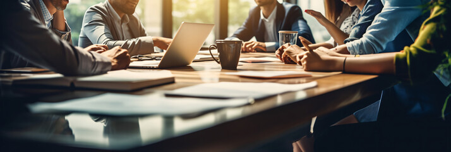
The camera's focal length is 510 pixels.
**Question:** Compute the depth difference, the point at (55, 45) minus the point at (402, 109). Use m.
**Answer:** About -0.43 meters.

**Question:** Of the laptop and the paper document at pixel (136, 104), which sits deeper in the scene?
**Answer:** The laptop.

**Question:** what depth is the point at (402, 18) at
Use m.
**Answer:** About 1.33 meters.

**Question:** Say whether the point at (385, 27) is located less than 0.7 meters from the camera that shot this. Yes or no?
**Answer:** No.

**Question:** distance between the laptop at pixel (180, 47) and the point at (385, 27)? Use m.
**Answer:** About 0.55 meters.

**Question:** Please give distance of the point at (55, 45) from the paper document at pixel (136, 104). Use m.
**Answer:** About 0.26 meters.

